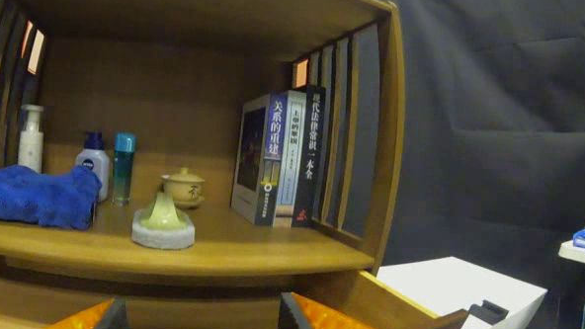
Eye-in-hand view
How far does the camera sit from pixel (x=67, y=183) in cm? 35.1 centimetres
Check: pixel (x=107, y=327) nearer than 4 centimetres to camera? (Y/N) N
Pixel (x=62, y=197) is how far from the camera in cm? 31.3 centimetres
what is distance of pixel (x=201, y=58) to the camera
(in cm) 63.1 centimetres
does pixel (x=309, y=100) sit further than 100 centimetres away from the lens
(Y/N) N
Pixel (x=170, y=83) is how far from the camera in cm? 60.9 centimetres
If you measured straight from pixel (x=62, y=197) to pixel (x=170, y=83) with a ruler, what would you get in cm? 38.5 centimetres
